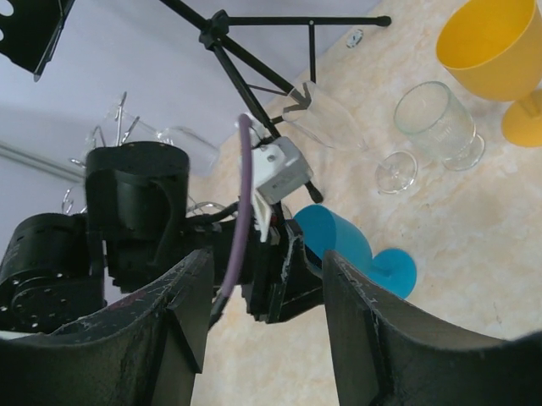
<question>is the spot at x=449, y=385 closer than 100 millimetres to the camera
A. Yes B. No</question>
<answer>A</answer>
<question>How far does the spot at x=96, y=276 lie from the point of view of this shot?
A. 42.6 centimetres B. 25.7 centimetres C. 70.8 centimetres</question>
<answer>B</answer>
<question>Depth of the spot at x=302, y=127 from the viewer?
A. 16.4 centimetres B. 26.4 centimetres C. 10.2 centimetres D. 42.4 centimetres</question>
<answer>D</answer>
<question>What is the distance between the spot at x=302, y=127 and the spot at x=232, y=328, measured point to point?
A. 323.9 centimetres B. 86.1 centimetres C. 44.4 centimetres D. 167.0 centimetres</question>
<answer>C</answer>
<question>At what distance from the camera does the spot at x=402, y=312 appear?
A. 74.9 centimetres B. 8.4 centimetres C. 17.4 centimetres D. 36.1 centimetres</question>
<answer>B</answer>
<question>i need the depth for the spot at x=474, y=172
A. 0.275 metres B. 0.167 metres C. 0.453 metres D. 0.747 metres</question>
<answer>C</answer>
